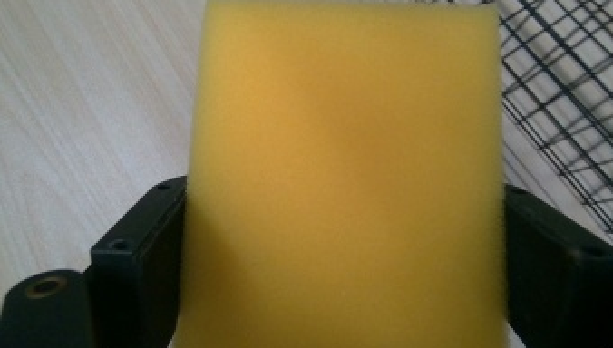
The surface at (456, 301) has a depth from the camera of 2.9 in.
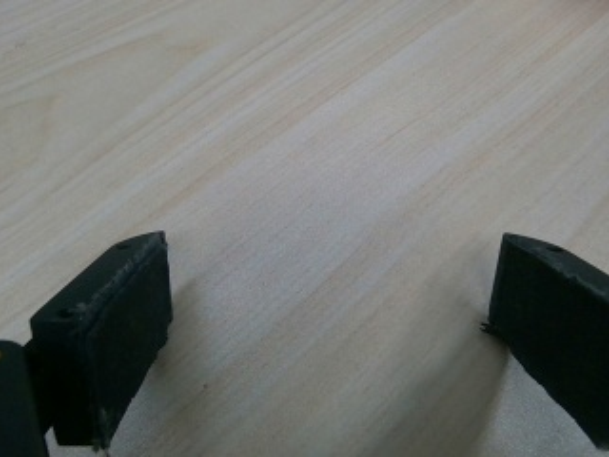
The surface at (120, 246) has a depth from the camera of 3.3 in.
